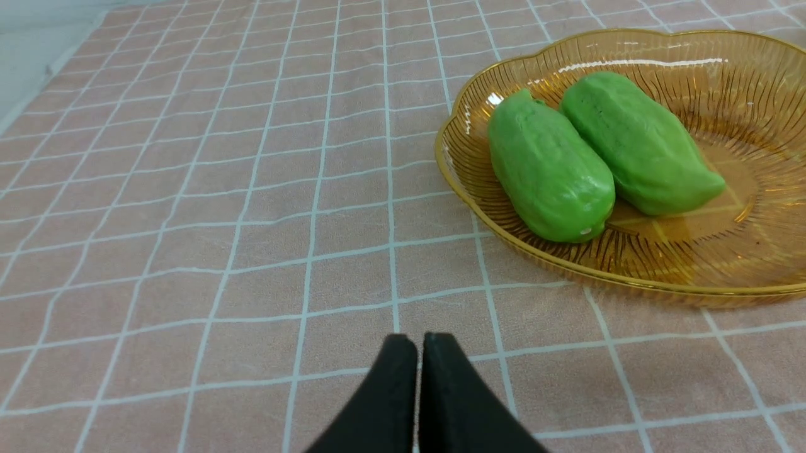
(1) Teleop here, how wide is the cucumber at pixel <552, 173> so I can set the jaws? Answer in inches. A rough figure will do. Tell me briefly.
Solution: Maybe 2 inches.
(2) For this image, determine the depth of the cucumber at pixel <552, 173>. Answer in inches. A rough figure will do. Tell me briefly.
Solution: Estimated at 11 inches.
